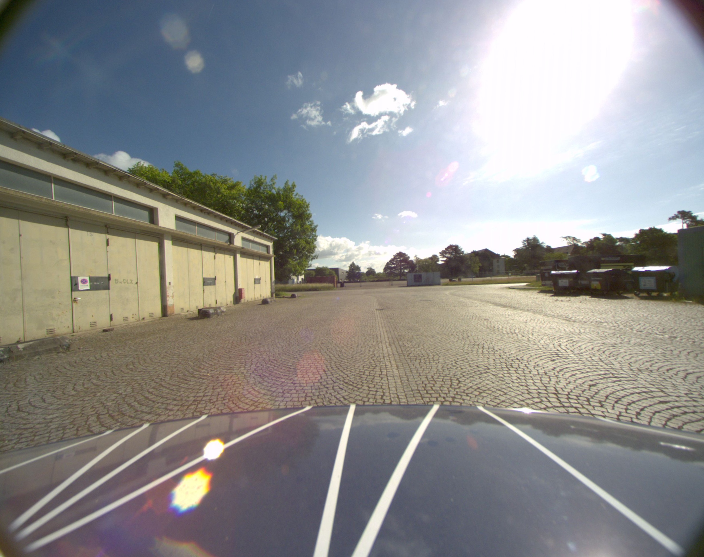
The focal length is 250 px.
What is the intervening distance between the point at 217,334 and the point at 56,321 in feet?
14.6

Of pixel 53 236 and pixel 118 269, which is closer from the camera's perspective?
pixel 53 236

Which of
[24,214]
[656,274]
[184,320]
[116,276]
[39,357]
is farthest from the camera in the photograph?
[656,274]

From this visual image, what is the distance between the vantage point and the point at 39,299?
22.8 feet

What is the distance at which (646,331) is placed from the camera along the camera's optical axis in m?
6.52

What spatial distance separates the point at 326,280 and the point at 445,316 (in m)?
43.4

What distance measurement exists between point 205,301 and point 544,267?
24.0m

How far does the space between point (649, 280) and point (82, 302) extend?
76.6 ft

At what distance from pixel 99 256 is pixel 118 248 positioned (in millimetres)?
784

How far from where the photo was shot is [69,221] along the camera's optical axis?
25.3 feet

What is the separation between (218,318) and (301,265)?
16.2 metres

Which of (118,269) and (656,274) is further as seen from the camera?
(656,274)

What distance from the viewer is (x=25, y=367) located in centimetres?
485

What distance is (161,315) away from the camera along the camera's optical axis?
10.9 meters

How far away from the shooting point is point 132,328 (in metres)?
9.27

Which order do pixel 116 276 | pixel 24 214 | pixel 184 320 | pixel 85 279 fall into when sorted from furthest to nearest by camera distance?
pixel 184 320 > pixel 116 276 > pixel 85 279 > pixel 24 214

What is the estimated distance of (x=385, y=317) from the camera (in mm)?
10814

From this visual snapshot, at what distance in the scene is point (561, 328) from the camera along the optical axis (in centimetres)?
735

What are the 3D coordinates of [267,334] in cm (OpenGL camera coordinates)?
(-270, -167, -782)

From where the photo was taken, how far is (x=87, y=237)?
322 inches

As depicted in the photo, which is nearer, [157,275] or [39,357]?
[39,357]

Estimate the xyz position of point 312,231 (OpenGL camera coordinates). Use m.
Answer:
(-5.06, 6.05, -30.34)

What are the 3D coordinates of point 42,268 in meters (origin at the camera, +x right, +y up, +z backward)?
(-8.84, 0.35, -7.03)
